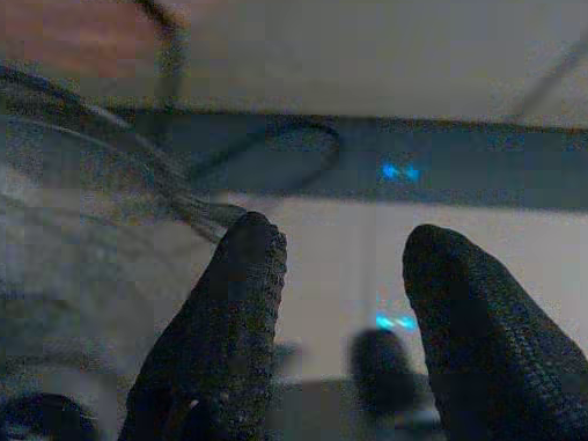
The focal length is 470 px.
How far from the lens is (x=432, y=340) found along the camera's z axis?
87 millimetres

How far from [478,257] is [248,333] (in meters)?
0.041

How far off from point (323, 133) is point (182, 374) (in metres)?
0.598

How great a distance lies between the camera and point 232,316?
6.9cm

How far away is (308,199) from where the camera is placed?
2.075 ft

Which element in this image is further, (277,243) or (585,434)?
(277,243)

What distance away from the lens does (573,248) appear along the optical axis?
0.605 meters

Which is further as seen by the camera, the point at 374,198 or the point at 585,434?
the point at 374,198

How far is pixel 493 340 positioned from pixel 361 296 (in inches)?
21.87

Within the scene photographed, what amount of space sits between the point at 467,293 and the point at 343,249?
0.551 m

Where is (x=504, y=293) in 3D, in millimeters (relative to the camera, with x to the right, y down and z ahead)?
(32, 11, 71)

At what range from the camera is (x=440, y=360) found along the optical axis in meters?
0.082

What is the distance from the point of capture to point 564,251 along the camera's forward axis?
0.605m

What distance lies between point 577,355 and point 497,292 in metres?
0.013

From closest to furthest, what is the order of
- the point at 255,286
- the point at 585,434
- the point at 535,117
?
the point at 585,434
the point at 255,286
the point at 535,117

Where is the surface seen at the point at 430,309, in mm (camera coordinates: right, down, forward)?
(26, 17, 88)

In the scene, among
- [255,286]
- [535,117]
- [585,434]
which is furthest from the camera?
[535,117]

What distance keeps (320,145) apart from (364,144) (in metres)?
0.061

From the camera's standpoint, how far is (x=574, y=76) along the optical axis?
457mm

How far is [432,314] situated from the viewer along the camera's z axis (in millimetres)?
86

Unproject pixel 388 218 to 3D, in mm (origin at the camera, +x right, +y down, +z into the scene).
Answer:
(127, -3, 626)

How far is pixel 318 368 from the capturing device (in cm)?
60.0

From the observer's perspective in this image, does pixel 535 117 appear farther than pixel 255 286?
Yes
